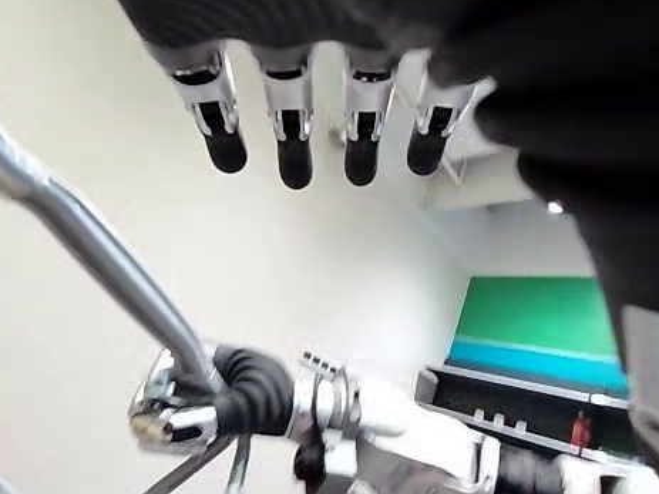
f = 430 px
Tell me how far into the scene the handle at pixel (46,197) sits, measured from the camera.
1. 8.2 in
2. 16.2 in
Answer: 1
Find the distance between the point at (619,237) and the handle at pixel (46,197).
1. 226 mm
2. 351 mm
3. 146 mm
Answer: 1
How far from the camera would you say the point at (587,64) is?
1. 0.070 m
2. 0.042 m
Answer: 1
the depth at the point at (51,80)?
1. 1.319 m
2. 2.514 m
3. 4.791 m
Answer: 1
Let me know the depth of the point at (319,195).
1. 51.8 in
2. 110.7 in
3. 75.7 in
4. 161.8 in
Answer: 3
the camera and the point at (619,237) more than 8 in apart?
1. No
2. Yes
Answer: 1
